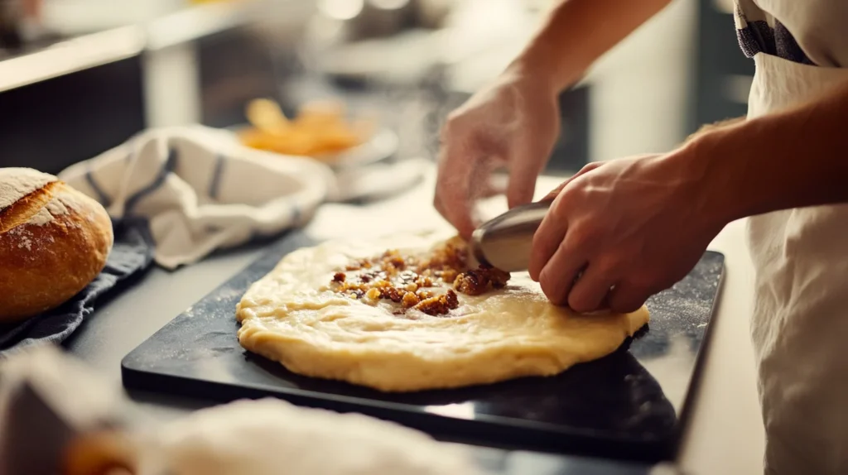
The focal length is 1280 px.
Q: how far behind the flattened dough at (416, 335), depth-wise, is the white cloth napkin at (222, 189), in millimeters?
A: 354 millimetres
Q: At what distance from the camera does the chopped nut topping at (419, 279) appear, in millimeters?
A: 988 millimetres
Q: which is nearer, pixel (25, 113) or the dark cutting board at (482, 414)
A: The dark cutting board at (482, 414)
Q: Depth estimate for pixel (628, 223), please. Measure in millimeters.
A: 831 millimetres
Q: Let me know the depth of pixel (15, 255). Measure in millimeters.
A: 926 millimetres
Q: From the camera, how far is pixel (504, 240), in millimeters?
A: 954 millimetres
